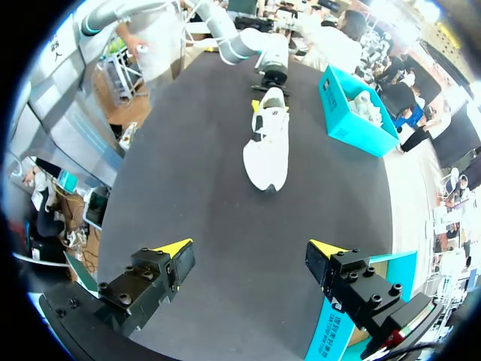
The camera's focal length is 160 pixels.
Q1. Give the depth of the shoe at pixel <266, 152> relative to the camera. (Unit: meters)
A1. approx. 0.35 metres

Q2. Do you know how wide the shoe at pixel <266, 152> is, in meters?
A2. approx. 0.09 metres

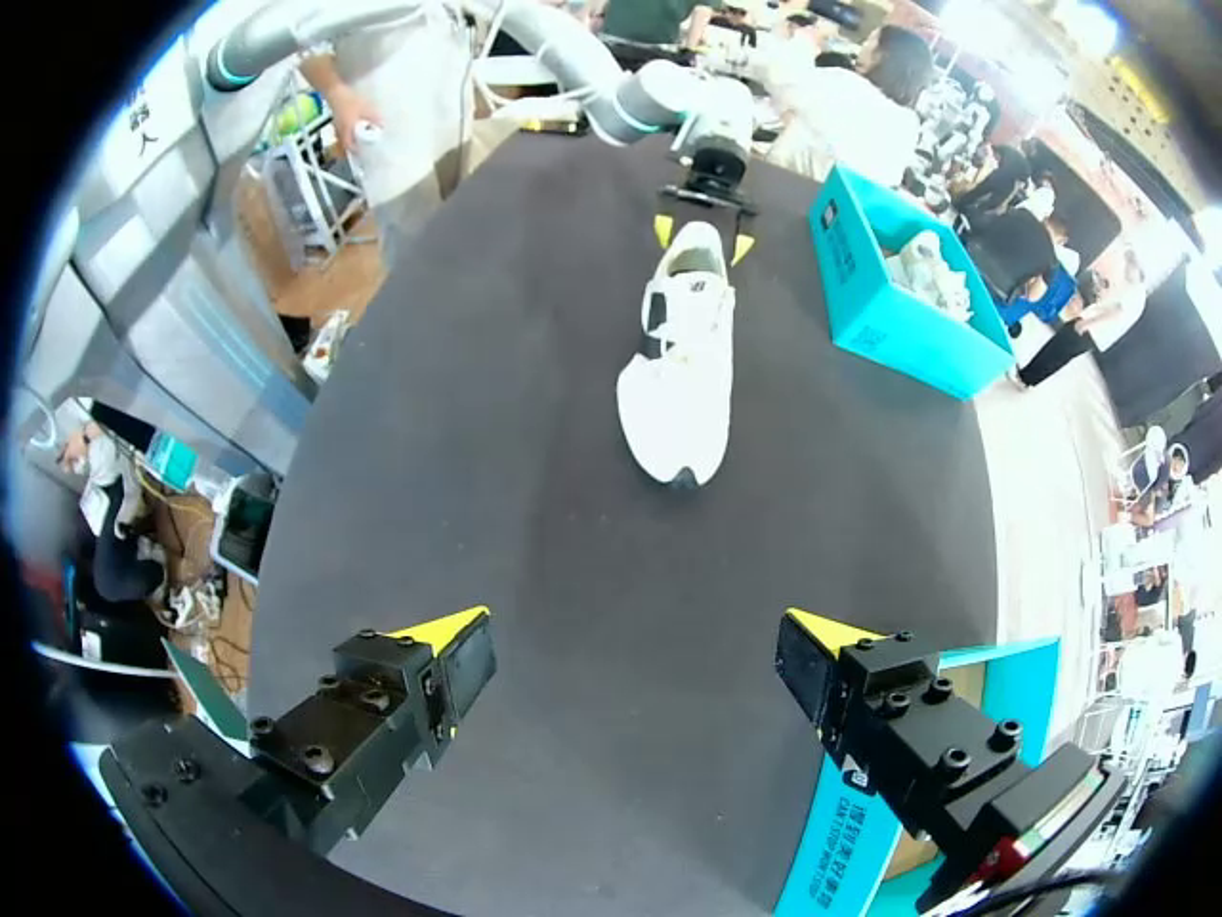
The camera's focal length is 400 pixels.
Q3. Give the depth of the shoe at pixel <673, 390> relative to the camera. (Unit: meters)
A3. approx. 0.35 metres

